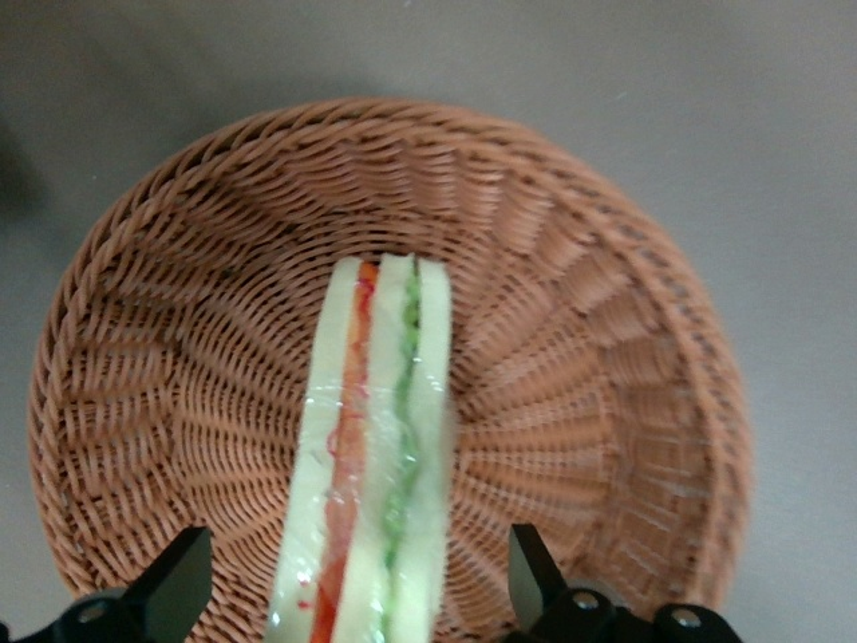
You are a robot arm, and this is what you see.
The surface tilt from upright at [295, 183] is 27 deg.
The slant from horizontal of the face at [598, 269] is 61 deg.
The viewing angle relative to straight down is 9 deg.
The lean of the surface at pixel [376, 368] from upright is 50 deg.
